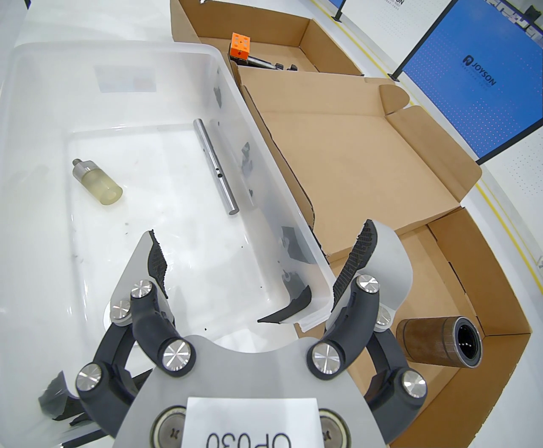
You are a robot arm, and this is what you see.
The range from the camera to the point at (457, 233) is 313 mm.
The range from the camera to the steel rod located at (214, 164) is 266 mm.
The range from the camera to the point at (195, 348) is 62 mm.
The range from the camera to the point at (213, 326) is 200 mm.
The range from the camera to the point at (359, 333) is 67 mm.
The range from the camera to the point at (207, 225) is 239 mm.
